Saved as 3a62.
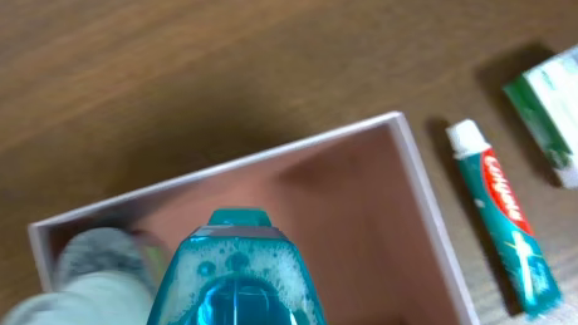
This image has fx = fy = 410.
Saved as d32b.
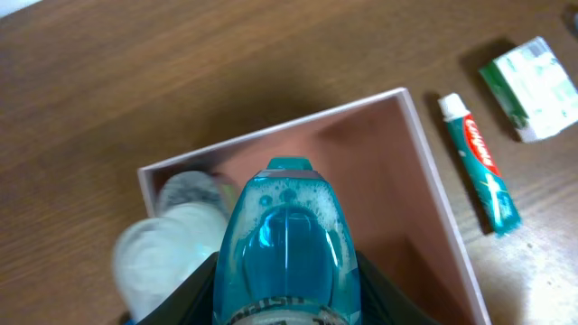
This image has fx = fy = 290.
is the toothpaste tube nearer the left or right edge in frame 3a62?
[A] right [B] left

A

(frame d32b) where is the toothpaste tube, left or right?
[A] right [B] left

A

